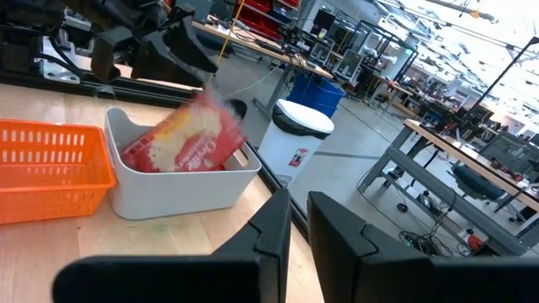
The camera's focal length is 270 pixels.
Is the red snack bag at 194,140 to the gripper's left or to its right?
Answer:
left
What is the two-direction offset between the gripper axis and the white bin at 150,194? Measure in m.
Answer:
0.147 meters left / 0.096 meters down
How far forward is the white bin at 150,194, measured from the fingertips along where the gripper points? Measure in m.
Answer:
0.174 meters
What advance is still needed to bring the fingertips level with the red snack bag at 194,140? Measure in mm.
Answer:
267 millimeters
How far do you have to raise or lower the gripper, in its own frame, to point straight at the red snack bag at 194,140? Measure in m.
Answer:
0.062 meters down
